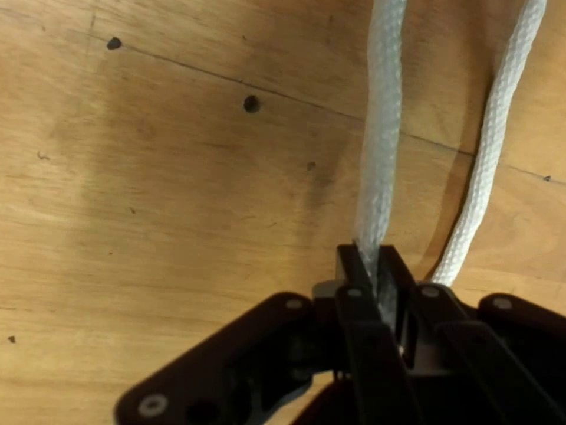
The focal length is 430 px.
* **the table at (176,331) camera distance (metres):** 0.264
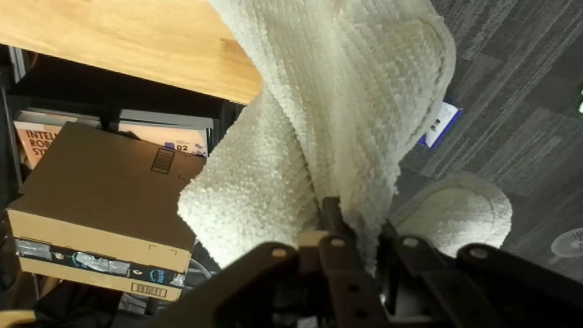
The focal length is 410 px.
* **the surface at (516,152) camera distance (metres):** 1.699
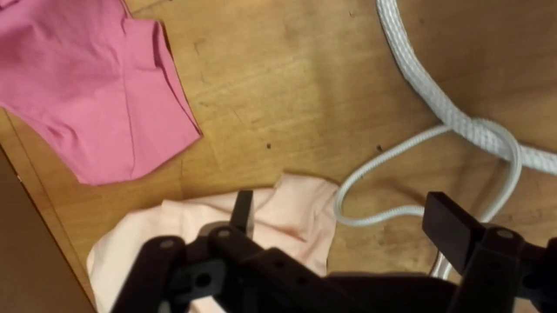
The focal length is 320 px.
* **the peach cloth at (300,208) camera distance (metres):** 0.276
